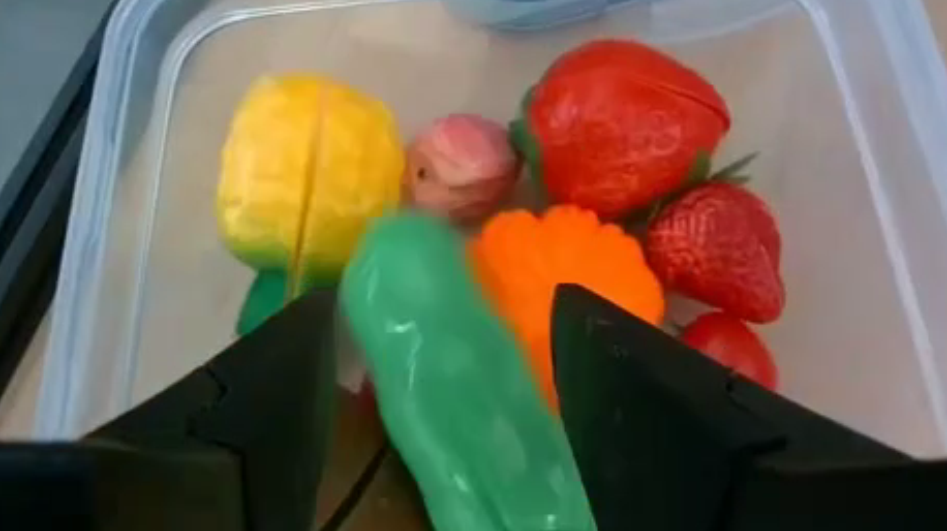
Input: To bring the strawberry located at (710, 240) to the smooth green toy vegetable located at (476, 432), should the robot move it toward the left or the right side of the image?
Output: left
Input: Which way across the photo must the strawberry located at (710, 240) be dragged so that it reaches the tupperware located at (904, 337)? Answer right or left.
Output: right
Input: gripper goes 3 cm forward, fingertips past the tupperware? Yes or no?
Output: no
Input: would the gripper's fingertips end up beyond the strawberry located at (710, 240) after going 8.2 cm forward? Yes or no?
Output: yes
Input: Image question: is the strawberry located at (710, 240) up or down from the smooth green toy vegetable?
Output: up
